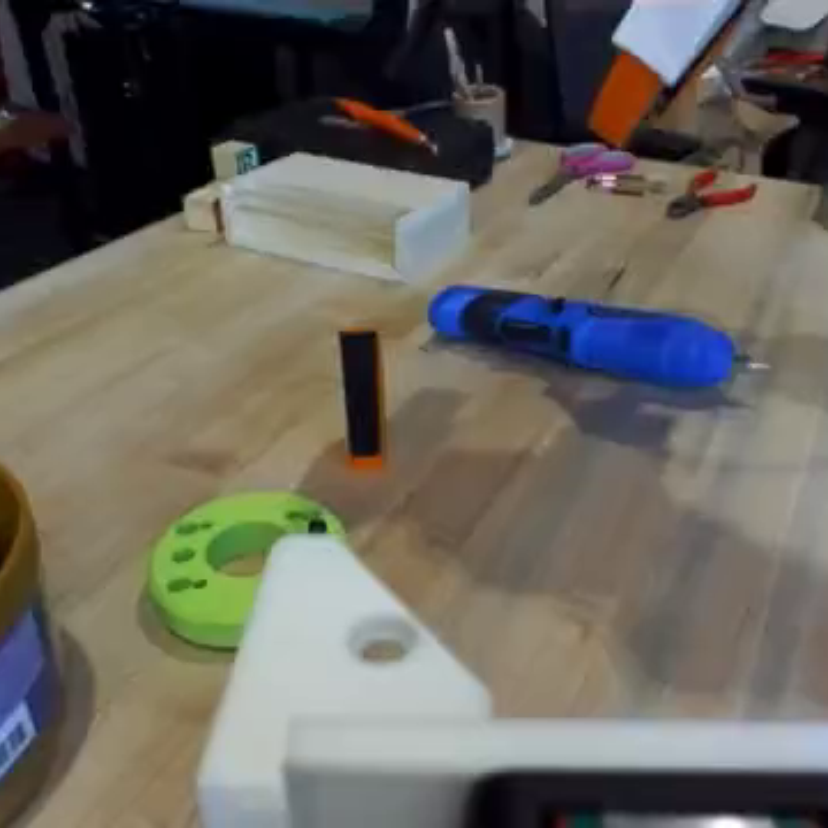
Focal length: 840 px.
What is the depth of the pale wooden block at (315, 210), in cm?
72.5
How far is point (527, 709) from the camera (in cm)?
33.8
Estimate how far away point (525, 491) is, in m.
0.456
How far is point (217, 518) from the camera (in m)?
0.401
